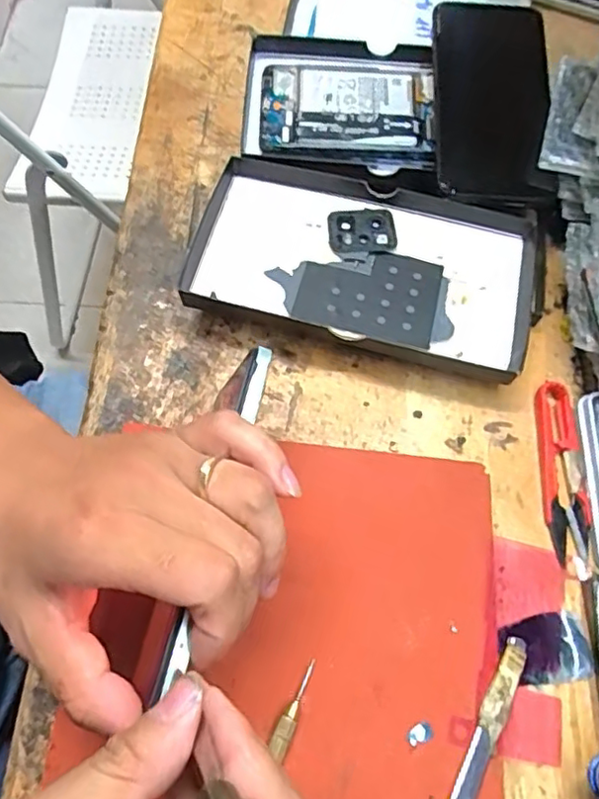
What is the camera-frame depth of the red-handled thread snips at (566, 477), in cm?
34.0
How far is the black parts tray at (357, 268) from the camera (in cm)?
37.6
